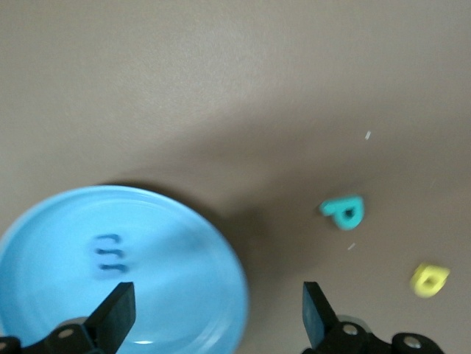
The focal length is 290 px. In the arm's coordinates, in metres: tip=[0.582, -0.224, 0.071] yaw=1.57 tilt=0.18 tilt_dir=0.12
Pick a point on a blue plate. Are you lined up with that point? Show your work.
Blue plate: pixel (89, 239)
Spot straight below the gripper: (222, 245)
Offset right in the image ~ -0.109 m
Offset up in the image ~ -0.001 m
Image right, in the arm's axes = (cos(yaw), sin(yaw)) = (cos(1.57), sin(1.57)) = (0.001, 1.000)
Image up, in the arm's axes = (-sin(yaw), cos(yaw)) = (-1.000, 0.001)
Move = offset right * image right + offset up * image up = -0.109 * (0.001, 1.000) + (-0.001) * (-1.000, 0.001) = (0.001, -0.109) m
New position = tip + move = (0.582, -0.224) + (0.001, -0.109) = (0.583, -0.333) m
Distance to move = sqrt(0.001**2 + (-0.109)**2) = 0.109 m
Lined up (within 0.02 m)? 0.109 >= 0.02, so no
